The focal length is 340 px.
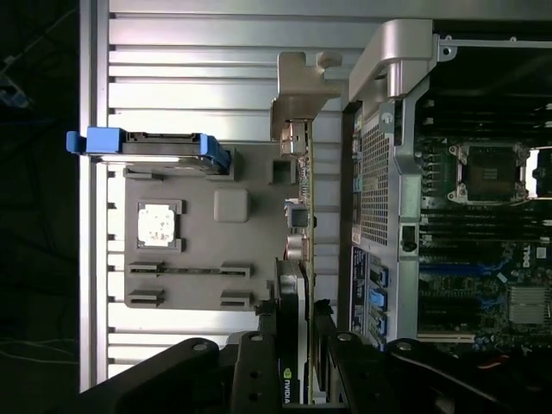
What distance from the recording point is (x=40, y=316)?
52.06 inches

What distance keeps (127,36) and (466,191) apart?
1.519 ft

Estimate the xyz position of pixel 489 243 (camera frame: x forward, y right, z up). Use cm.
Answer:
(41.1, 26.1, -4.0)

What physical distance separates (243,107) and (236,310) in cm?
25.9

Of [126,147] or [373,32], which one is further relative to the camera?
[373,32]

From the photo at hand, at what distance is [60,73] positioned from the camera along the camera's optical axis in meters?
1.27

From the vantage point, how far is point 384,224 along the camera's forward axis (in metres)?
0.29

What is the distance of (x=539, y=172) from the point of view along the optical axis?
1.341 feet

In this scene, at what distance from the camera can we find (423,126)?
40.3cm

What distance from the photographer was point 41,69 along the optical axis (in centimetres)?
127.7

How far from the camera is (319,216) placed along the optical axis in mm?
431

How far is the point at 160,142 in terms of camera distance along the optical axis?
276 millimetres

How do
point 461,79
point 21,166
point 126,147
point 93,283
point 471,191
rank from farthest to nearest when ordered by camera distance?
point 21,166 → point 93,283 → point 471,191 → point 461,79 → point 126,147

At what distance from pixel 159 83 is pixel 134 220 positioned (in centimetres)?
17.6

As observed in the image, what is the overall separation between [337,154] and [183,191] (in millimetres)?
199

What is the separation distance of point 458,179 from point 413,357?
36.7 cm

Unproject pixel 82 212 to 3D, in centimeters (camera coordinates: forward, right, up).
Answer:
(43.4, -24.8, -0.2)

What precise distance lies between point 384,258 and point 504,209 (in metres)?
0.22

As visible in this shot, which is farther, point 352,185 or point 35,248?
point 35,248

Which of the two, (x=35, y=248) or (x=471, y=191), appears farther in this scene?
(x=35, y=248)

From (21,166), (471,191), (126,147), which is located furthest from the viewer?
(21,166)

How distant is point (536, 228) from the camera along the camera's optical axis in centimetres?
40.9

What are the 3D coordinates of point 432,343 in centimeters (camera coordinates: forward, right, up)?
(41.7, 19.5, -16.4)
